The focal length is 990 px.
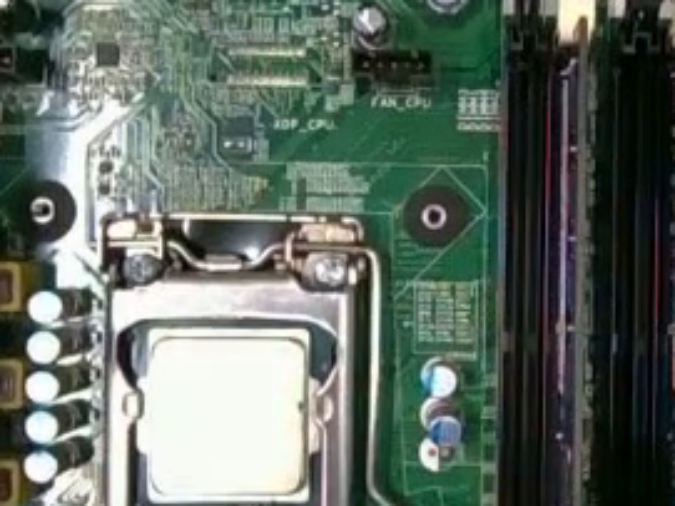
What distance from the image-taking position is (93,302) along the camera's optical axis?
199mm

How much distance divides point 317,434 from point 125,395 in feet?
0.12

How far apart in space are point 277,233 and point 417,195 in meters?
0.03

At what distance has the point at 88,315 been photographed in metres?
0.20

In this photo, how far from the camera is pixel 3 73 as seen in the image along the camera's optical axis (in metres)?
0.20

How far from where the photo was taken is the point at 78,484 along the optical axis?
0.653 feet

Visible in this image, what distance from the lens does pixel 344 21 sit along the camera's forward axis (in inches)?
7.63

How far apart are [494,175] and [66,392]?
9.1cm

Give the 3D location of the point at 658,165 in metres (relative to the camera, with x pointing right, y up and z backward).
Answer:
(0.059, 0.016, -0.175)

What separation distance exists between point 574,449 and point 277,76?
9.1cm

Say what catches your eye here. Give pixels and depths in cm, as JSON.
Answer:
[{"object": "green motherboard", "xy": [215, 90], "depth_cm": 19.7}, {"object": "processor socket", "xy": [225, 427], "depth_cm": 19.0}]

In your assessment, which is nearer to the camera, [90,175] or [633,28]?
[633,28]

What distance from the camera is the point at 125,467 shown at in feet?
0.63

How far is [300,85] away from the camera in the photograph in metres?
0.20

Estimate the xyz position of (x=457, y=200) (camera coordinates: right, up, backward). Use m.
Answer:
(0.023, 0.010, -0.190)

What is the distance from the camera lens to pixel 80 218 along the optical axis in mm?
201
